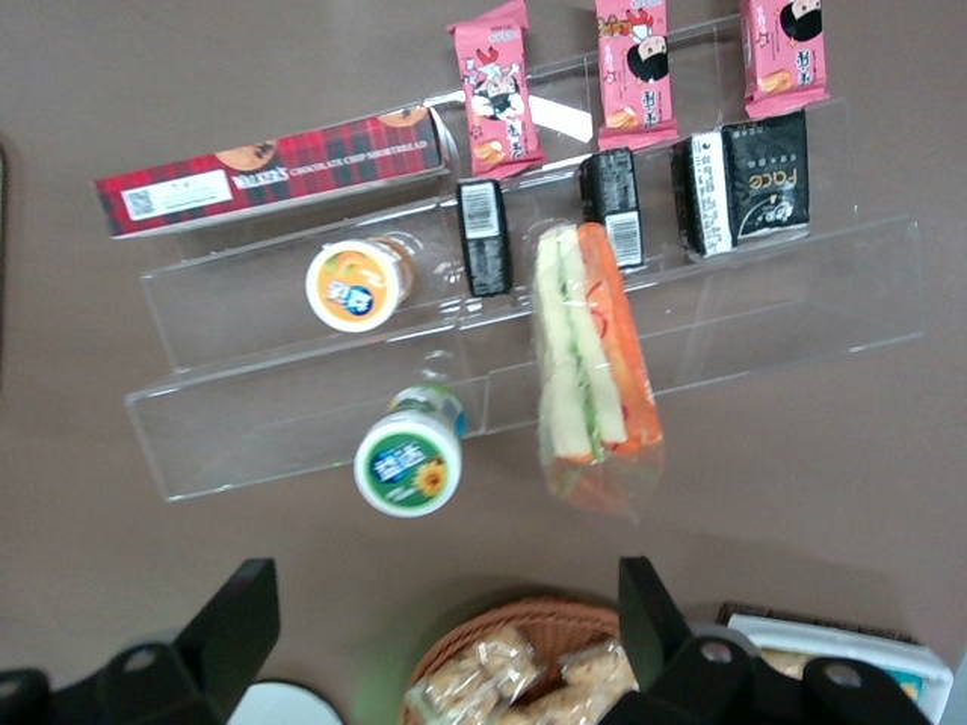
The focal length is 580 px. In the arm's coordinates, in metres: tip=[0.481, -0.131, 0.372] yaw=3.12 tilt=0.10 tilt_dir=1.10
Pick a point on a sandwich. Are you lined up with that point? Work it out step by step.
Sandwich: pixel (597, 363)
Where the gripper would land: (498, 333)
Offset right in the picture: about 0.059 m
Offset up in the picture: about 0.019 m, ignoring height (the point only appears below the landing spot because of the viewpoint)
Picture right, in the arm's axes = (cos(yaw), sin(yaw)) = (cos(3.12), sin(3.12)) = (-1.000, 0.022)
Picture up, in the arm's axes = (-sin(yaw), cos(yaw)) = (-0.022, -1.000)
Move = offset right * picture right + offset up * picture up = 0.059 * (-1.000, 0.022) + 0.019 * (-0.022, -1.000) = (-0.059, -0.018) m
Target = tip + move = (0.481, -0.131) + (-0.059, -0.018) = (0.422, -0.149) m
Length of the move = sqrt((-0.059)^2 + (-0.018)^2) = 0.062 m
Lined up (within 0.02 m)? 0.062 >= 0.02, so no
